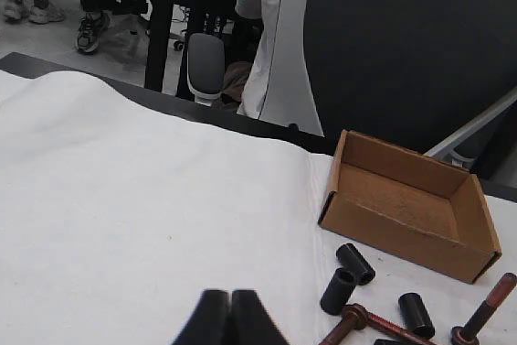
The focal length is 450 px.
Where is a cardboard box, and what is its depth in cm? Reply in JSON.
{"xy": [406, 203], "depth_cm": 49.8}
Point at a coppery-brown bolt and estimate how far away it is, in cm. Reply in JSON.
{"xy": [353, 313], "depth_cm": 32.8}
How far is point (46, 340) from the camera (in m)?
0.268
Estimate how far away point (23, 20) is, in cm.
263.6
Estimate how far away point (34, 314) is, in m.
0.280
